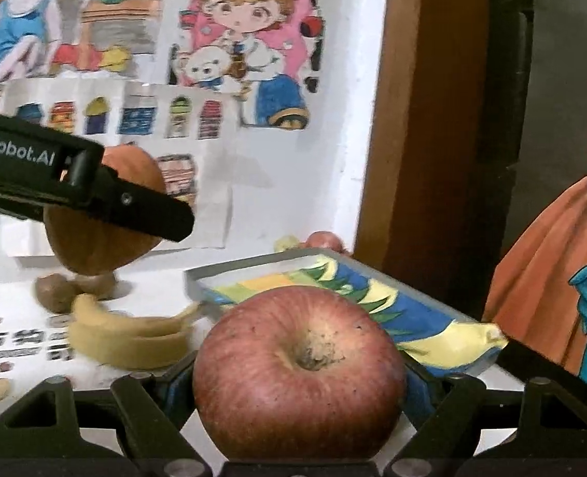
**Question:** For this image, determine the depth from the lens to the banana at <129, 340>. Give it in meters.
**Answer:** 0.355 meters.

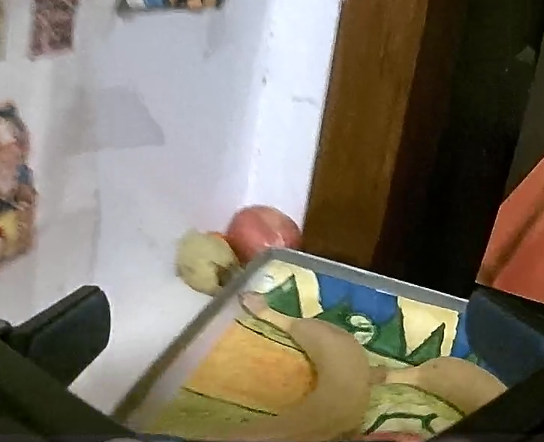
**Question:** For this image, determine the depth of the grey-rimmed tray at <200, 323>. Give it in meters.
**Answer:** 0.388 meters.

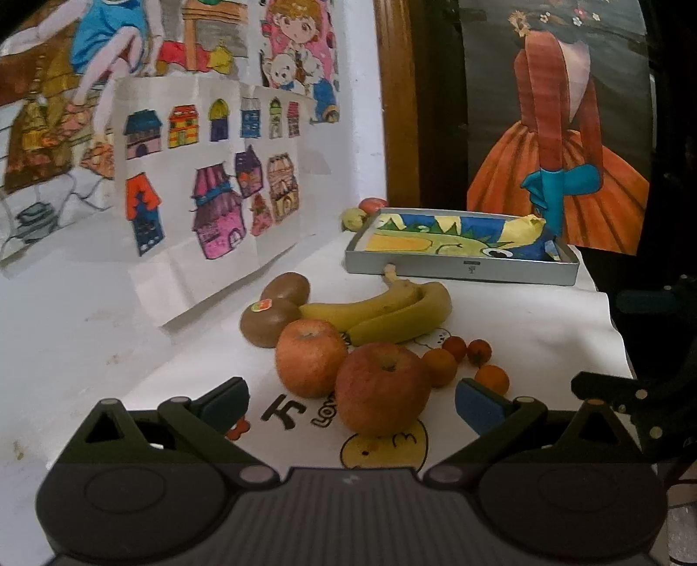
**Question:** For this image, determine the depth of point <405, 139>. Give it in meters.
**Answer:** 0.650 meters.

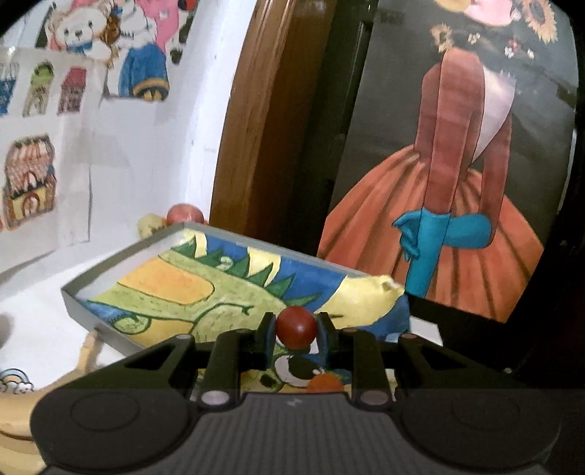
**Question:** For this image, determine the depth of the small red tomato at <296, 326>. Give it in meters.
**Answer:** 0.141 meters.

